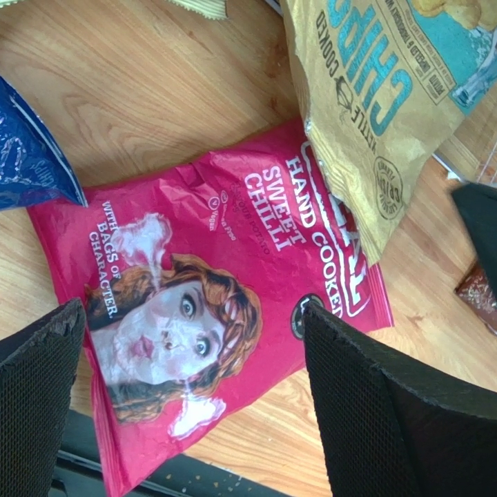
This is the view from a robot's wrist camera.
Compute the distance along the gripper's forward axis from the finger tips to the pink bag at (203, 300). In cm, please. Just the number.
7.1
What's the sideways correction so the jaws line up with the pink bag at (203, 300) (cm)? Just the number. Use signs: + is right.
0.5
